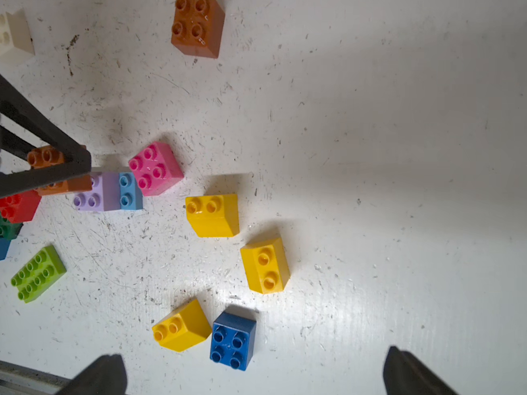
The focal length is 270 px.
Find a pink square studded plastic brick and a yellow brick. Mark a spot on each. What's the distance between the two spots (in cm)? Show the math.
Pink square studded plastic brick: pixel (156, 169), depth ~ 21.8 cm
Yellow brick: pixel (212, 211), depth ~ 19.4 cm
Offset in the image plane ~ 5.8 cm
Depth offset = 21.8 - 19.4 = 2.4 cm
Total distance = sqrt(offset in the image plane**2 + depth offset**2) = sqrt(5.8**2 + 2.4**2) = 6.3 cm
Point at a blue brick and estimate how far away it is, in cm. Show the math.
Pixel: (234, 329)
Edges: (212, 337), (253, 345)
Apparent size = sqrt((253 - 212)**2 + (345 - 337)**2) = 42 px
Actual size ~ 3.4 cm
Depth = focal length * actual size / apparent size = 270 * 3.4 / 42 = 21.9 cm
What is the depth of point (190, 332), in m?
0.217
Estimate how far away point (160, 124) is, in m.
0.236
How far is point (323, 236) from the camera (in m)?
0.205
